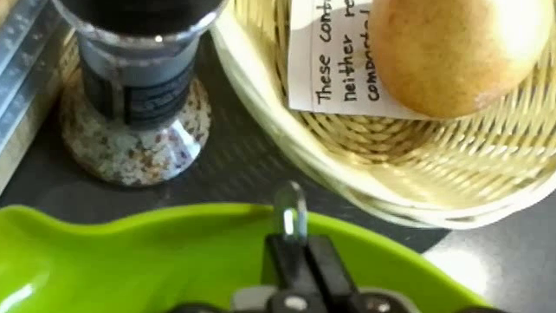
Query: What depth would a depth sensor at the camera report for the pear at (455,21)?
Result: roughly 0.228m
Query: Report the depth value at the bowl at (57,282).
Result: roughly 0.185m
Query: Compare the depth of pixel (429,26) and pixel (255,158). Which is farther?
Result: pixel (255,158)
